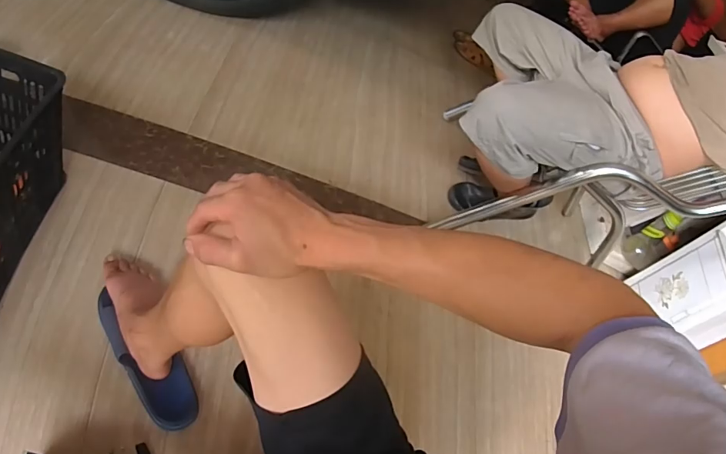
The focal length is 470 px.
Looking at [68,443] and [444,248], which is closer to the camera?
[444,248]

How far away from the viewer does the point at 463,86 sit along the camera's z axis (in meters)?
1.671

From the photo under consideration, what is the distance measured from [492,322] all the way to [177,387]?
587 millimetres

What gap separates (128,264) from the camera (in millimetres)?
762

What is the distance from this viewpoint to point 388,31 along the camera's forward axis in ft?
5.226

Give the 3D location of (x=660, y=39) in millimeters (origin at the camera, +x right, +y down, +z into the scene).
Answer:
(1064, -715, 1375)

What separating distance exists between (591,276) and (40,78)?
2.645ft

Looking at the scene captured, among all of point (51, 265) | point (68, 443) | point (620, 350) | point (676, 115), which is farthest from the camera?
point (676, 115)

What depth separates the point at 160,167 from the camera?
3.096 feet

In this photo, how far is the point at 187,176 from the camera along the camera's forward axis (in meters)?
0.959

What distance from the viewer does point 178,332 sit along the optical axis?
1.776ft

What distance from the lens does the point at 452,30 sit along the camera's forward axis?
1.864m

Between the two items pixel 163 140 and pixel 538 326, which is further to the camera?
pixel 163 140

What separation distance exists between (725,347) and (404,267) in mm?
1474

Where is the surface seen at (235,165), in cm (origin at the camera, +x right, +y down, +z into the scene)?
(-28.5, -14.1, 103.3)

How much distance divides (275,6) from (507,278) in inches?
48.67

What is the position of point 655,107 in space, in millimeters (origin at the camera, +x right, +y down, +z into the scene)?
(660, -289, 905)

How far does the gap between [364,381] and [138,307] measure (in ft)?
1.371

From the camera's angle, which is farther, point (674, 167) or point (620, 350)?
point (674, 167)

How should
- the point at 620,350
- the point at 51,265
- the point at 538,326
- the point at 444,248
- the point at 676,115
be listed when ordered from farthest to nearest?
the point at 676,115
the point at 51,265
the point at 444,248
the point at 538,326
the point at 620,350

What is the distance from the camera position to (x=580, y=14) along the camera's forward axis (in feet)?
4.697

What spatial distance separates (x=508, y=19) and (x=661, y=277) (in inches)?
36.68

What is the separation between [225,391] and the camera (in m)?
0.774
